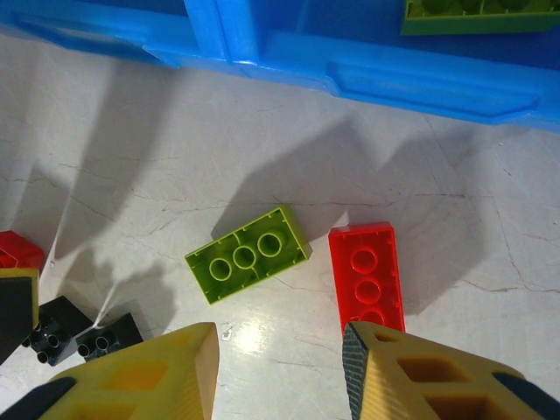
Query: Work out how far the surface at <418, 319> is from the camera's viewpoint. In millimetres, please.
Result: 191 millimetres from the camera.
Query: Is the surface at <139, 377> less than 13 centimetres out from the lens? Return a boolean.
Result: True
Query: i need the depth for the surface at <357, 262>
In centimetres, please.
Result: 17.4 centimetres from the camera.
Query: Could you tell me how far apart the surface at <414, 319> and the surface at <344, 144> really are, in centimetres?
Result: I get 10.5 centimetres.
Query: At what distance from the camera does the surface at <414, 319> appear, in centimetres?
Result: Approximately 19.1 centimetres.
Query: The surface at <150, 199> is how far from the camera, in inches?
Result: 8.6 inches from the camera.
